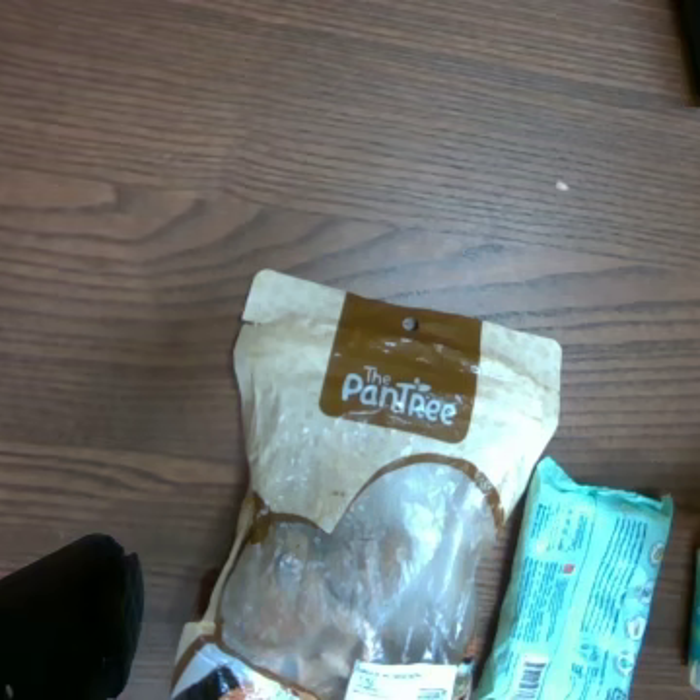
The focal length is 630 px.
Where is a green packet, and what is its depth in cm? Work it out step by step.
Location: (576, 605)
Endpoints: (511, 577), (649, 612)
Apparent size = √((649 − 511)² + (612 − 577)²) = 142 px
Actual size ≈ 7.3 cm
Distance = focal length × actual size ÷ apparent size = 630 × 7.3 ÷ 142 = 32.4 cm
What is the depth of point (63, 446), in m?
0.289
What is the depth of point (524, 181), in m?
0.326
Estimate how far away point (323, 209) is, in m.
0.309
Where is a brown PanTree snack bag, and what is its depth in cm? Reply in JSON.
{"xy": [403, 397], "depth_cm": 28.7}
